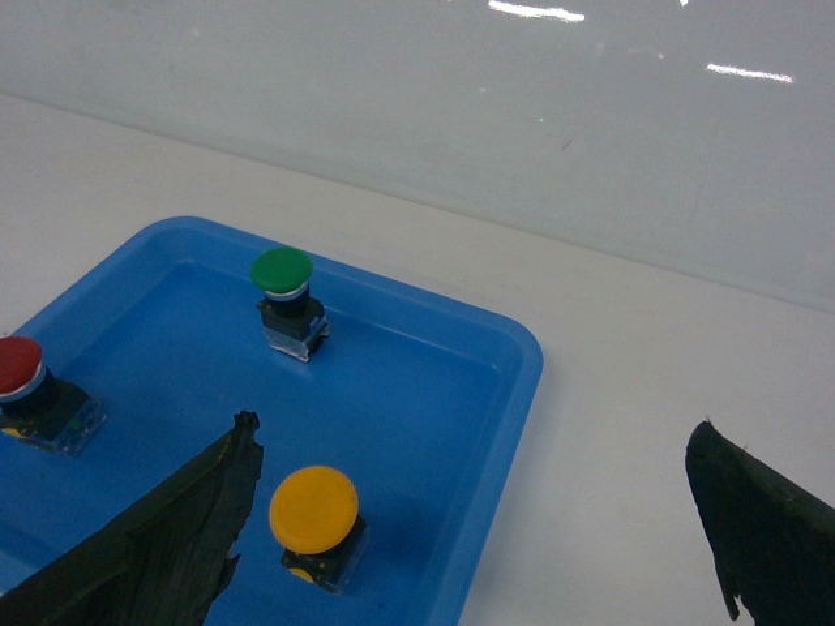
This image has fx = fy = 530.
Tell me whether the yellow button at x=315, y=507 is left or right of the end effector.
left
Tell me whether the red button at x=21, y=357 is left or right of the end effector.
left
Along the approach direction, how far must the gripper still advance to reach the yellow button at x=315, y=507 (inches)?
3.1 in
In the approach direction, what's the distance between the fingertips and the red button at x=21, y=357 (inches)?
5.9 in
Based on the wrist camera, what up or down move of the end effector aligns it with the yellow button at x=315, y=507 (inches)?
down by 4.3 in
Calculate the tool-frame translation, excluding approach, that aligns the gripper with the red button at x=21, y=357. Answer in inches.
left by 8.8 in and down by 3.2 in
